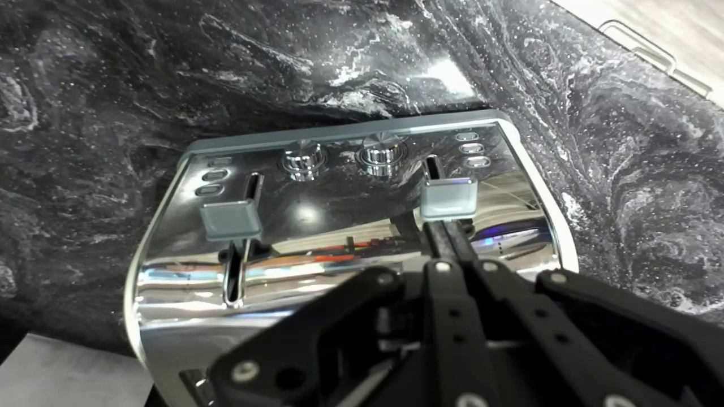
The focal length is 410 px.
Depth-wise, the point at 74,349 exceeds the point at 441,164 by 209 millimeters.
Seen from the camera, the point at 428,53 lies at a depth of 311 millimeters.
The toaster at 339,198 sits 274 millimeters from the camera.
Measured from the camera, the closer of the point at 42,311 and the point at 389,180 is the point at 389,180.
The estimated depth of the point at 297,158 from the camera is 287 millimeters.
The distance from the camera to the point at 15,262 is 421 millimeters.
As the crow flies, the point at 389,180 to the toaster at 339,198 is 37 millimeters.
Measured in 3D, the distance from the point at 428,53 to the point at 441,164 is 90 millimeters.
